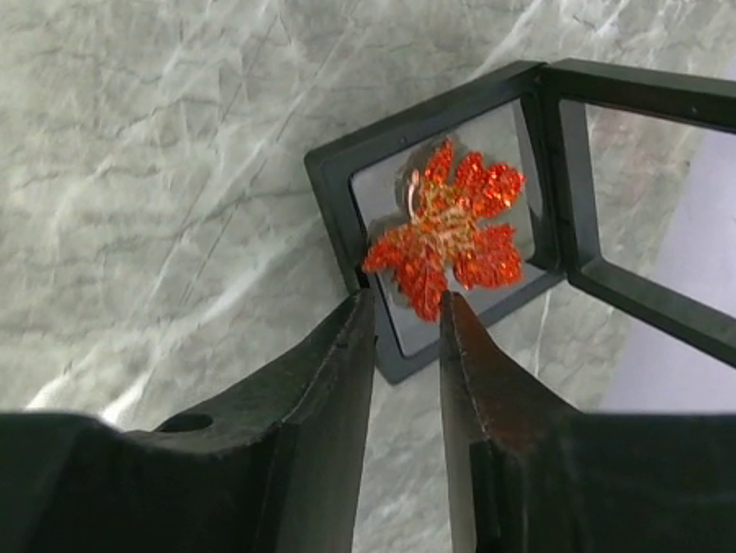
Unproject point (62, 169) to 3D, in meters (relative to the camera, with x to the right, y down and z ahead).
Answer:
(-0.059, -0.021, 0.129)

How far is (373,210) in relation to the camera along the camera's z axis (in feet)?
0.514

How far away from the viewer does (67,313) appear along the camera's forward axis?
5.55 inches

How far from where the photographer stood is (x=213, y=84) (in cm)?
13.5

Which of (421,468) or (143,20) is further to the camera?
(421,468)

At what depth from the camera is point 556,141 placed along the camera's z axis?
0.166 metres

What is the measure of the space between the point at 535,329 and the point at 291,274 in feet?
0.308

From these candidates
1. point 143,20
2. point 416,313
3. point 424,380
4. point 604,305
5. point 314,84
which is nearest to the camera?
point 143,20

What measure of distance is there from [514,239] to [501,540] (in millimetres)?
133

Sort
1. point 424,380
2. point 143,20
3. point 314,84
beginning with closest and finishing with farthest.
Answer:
point 143,20, point 314,84, point 424,380

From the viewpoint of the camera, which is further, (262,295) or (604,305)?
(604,305)

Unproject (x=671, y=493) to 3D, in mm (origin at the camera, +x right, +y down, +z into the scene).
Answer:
(15, 11, 31)

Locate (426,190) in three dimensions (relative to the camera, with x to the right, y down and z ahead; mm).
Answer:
(14, -21, 158)

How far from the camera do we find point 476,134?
0.163 m

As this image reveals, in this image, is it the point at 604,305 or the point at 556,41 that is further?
the point at 604,305

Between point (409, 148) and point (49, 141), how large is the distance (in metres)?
0.077

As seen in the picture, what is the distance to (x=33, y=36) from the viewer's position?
11.8cm

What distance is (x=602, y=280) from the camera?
7.16 inches

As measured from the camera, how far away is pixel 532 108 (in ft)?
0.541

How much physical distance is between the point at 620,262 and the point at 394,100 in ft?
0.375

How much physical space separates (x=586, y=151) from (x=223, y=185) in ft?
0.314

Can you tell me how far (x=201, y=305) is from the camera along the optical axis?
0.508 feet
